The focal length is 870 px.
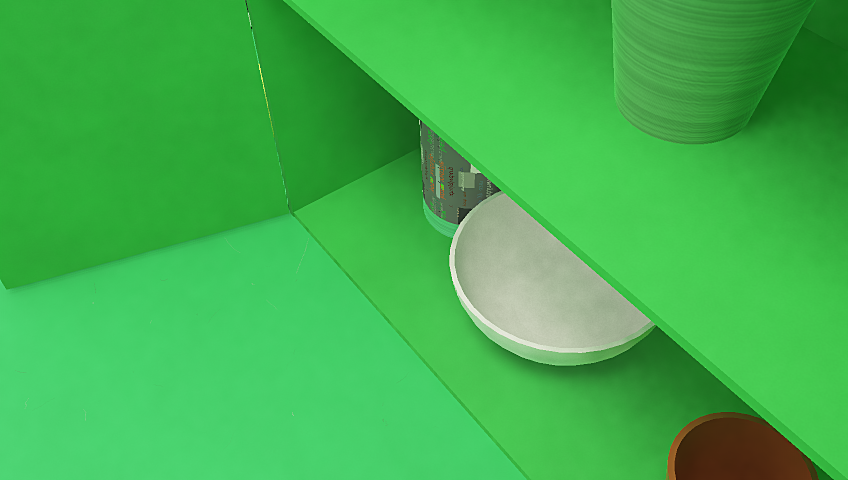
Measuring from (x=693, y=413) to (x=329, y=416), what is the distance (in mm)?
211

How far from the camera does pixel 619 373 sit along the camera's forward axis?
0.519m

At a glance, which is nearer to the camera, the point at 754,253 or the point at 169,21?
the point at 754,253

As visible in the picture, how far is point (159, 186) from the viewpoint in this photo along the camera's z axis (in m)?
0.563

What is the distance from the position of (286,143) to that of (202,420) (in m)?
0.185

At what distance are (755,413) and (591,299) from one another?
117 mm

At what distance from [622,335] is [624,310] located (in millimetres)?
23

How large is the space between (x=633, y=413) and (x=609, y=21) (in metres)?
0.223

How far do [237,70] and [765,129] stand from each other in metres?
0.305

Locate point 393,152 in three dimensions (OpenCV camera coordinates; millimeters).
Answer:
(-23, -65, 644)

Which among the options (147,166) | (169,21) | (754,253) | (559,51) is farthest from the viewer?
(147,166)

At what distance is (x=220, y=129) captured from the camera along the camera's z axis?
0.547 meters

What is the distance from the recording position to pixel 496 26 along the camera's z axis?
42.0 cm

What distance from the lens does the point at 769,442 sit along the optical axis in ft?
1.329

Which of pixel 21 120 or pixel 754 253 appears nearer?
pixel 754 253

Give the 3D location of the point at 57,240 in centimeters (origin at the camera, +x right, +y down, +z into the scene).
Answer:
(-23.9, 0.0, 56.5)

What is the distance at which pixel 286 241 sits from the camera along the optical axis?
0.605 m

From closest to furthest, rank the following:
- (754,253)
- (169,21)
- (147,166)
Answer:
(754,253) < (169,21) < (147,166)

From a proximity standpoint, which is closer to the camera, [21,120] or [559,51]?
[559,51]

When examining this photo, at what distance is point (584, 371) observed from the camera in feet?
1.708

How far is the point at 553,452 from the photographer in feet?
1.593

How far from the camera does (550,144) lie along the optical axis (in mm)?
362

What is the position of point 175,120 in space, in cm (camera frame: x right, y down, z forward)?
(-15.2, -7.3, 53.1)
